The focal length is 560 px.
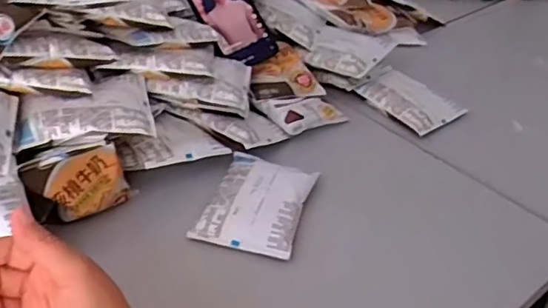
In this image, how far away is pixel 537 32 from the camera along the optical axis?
1255 millimetres

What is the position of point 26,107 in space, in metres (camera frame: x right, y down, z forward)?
(-0.230, -0.043, 0.519)

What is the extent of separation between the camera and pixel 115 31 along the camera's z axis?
61.2 centimetres

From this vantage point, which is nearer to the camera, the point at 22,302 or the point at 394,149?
the point at 22,302

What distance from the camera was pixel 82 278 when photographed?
347 mm

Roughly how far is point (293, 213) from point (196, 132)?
153 mm

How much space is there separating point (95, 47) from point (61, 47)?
0.034 m

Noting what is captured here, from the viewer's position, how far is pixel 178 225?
1.788 feet

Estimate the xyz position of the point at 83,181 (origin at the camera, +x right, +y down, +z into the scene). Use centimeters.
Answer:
(-17.9, 2.6, 52.4)

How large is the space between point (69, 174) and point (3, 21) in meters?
0.148

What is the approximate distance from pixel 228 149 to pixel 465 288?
31.5cm

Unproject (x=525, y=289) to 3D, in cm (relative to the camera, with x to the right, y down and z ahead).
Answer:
(28.5, 15.3, 63.4)

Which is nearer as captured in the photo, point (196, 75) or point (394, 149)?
point (196, 75)

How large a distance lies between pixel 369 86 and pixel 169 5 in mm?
280

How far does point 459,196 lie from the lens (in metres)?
0.629

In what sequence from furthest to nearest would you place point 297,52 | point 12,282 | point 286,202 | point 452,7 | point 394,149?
point 452,7 → point 297,52 → point 394,149 → point 286,202 → point 12,282

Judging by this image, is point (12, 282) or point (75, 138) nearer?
point (12, 282)

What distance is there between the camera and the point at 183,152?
1.932 ft

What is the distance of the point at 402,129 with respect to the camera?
0.702 metres

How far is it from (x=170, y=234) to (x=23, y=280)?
0.171m

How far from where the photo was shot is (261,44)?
717 mm

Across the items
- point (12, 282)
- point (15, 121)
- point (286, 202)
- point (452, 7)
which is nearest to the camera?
point (12, 282)

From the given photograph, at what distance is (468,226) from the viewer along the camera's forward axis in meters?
0.628
